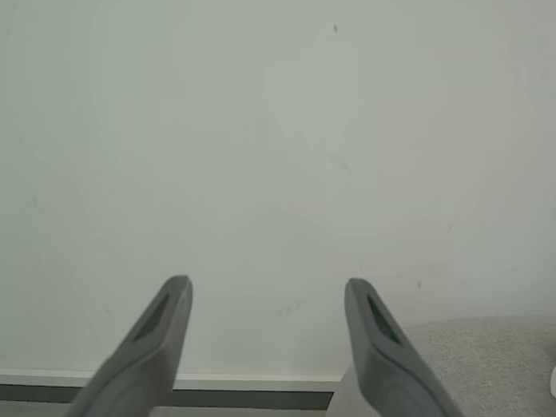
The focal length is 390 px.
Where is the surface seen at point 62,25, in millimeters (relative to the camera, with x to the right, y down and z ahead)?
(-258, -218, 491)

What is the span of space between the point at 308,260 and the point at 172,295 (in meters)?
0.488

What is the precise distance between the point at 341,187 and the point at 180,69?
251 millimetres

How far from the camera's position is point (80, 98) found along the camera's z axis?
51.4 cm

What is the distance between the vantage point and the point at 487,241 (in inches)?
22.07

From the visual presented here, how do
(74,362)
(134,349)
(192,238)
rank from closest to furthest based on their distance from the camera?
(134,349) → (192,238) → (74,362)

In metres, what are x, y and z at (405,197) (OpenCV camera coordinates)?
(0.173, -0.014, 0.544)

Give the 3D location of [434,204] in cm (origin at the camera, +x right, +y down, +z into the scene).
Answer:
(21.4, -0.5, 54.7)

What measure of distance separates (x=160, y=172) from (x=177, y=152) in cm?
3.6

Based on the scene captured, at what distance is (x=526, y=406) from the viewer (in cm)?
22.9

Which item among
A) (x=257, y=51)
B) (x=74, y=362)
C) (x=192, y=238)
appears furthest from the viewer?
(x=74, y=362)

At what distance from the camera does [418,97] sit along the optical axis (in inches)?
19.99

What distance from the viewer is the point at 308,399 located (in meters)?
0.643

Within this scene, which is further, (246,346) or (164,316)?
(246,346)

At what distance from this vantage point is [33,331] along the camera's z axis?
61.6cm

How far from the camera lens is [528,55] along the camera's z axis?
490mm

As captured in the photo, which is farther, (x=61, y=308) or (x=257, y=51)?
(x=61, y=308)

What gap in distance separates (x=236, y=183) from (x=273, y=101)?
11.6 centimetres

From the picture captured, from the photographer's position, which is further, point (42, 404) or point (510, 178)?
point (42, 404)

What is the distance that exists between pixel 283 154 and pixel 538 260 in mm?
405

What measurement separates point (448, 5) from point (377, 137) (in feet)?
0.528

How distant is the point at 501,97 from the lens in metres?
0.504

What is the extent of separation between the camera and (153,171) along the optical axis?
539mm
